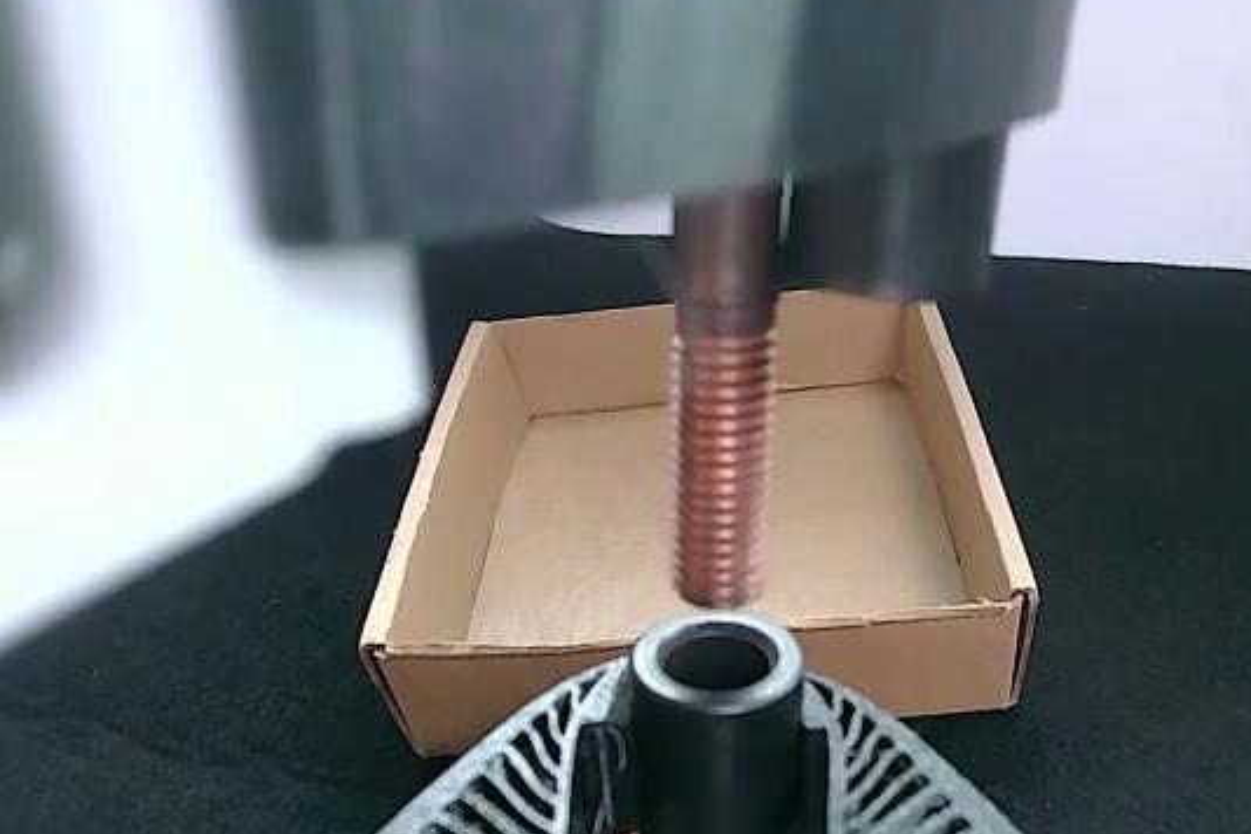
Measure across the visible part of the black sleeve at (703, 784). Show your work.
True span ≈ 2.0 cm
Opposite edges: (633, 784), (802, 784)
Span in the image = 802 − 633 = 169 px
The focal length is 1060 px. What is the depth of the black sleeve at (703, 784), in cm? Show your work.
Distance = focal length × true span / span in the image = 1060 × 2.0 / 169 = 12.5 cm
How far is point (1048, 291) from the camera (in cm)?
42.5
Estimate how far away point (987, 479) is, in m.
0.27
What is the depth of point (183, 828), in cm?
27.8
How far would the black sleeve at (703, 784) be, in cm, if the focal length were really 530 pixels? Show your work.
Distance = focal length × true span / span in the image = 530 × 2.0 / 169 = 6.3 cm
